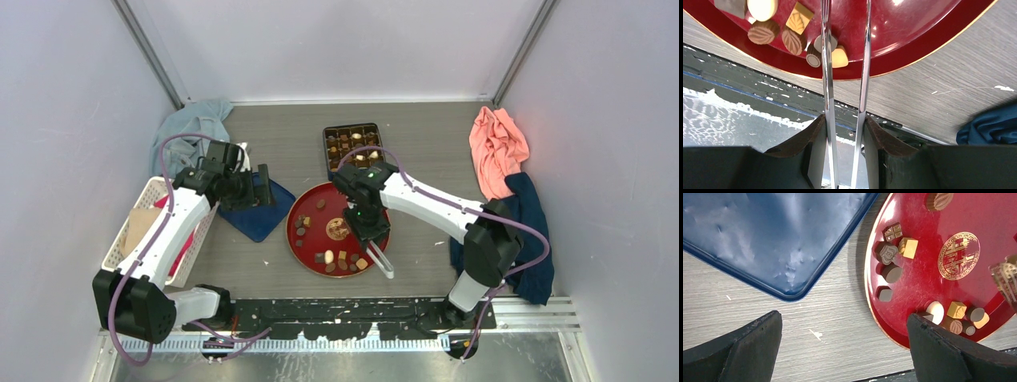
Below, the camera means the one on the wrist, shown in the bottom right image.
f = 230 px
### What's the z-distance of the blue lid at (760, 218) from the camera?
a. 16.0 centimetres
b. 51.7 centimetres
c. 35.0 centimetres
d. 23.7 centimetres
d. 23.7 centimetres

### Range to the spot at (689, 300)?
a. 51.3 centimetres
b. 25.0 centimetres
b. 25.0 centimetres

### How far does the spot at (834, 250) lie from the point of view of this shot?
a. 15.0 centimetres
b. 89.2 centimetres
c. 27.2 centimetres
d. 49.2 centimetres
c. 27.2 centimetres

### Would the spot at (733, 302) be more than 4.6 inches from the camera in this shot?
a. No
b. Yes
b. Yes

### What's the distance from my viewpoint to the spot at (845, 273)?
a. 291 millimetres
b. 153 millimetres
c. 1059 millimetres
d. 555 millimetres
a. 291 millimetres

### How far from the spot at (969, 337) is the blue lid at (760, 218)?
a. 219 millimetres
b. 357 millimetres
b. 357 millimetres

